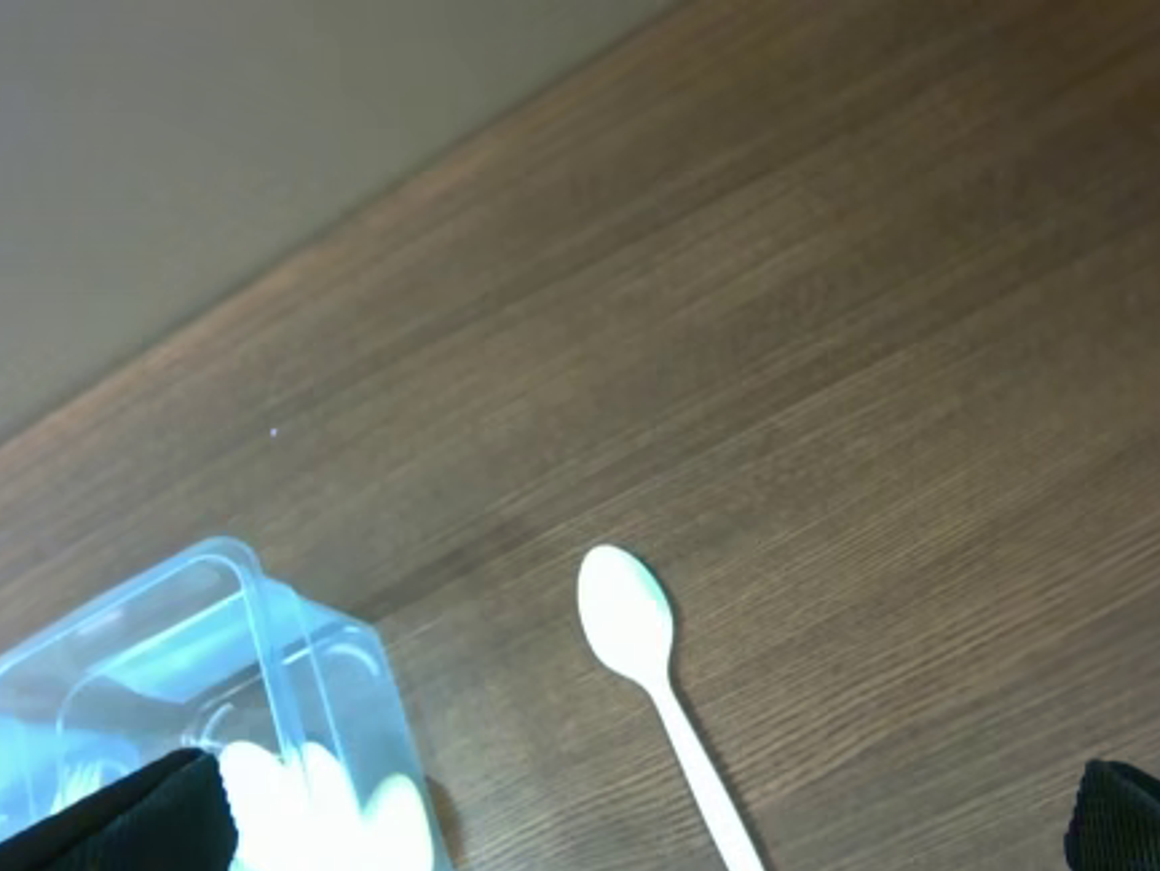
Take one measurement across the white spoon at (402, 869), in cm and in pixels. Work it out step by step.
Real size: about 2.7 cm
Endpoints: (365, 869), (432, 869)
Apparent size = 432 - 365 = 67 px
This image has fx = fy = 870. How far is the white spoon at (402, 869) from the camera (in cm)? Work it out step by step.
Depth = focal length * real size / apparent size = 870 * 2.7 / 67 = 35.1 cm
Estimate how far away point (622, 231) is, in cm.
44.4
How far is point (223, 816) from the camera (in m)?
0.096
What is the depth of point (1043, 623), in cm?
32.5
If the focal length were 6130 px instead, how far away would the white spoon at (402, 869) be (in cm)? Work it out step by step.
Depth = focal length * real size / apparent size = 6130 * 2.7 / 67 = 247.0 cm
